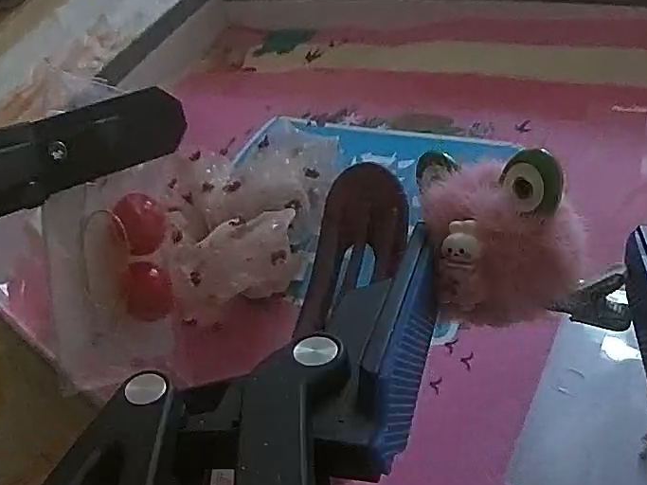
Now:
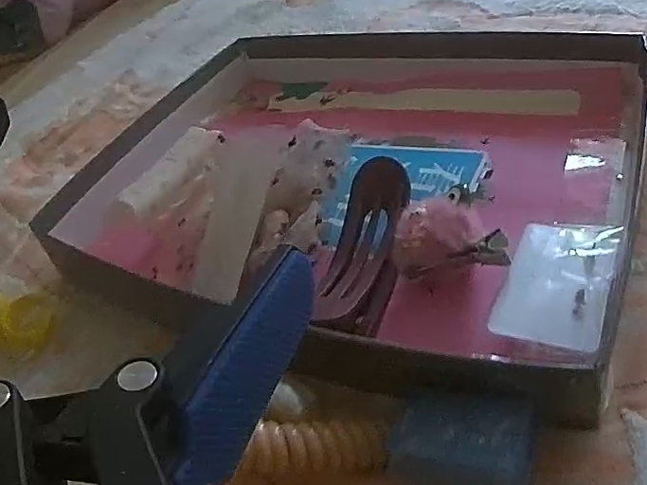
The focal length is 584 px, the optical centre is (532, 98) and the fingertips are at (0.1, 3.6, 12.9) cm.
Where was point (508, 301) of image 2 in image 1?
[538, 439]
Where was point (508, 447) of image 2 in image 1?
out of view
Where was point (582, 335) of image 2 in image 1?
out of view
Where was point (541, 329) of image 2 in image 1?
out of view
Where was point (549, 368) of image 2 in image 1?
out of view
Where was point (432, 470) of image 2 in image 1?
out of view
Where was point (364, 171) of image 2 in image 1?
[341, 186]
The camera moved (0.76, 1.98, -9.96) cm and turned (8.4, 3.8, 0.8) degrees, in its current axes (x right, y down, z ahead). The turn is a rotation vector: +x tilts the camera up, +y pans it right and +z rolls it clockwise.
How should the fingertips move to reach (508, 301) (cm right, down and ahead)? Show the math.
Match in image 1: (538, 439)
Lens distortion: too large to triangulate
Estimated depth ~ 20.3 cm
Right of the camera ~ -0.9 cm
Down from the camera ~ 7.4 cm
Offset = (right, down, depth) - fingertips = (-0.9, 7.4, 20.3) - (0.1, 3.6, 12.9) = (-1.0, 3.8, 7.4) cm
Between the fingers? no
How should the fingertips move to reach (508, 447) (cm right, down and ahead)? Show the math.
Match in image 1: out of view, so can't triangulate
Estimated depth ~ 14.6 cm
Right of the camera ~ -0.7 cm
Down from the camera ~ 10.1 cm
Offset = (right, down, depth) - fingertips = (-0.7, 10.1, 14.6) - (0.1, 3.6, 12.9) = (-0.8, 6.5, 1.7) cm
Between the fingers? no
